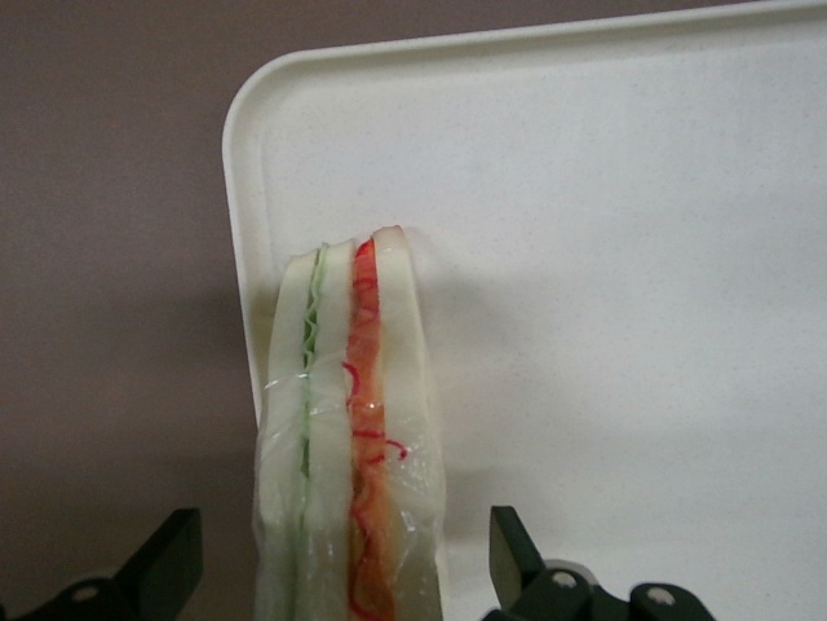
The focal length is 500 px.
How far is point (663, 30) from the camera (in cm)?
17.6
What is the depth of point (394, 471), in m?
0.141
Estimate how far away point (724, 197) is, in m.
0.185
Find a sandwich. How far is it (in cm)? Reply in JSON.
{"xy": [348, 452], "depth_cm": 14.4}
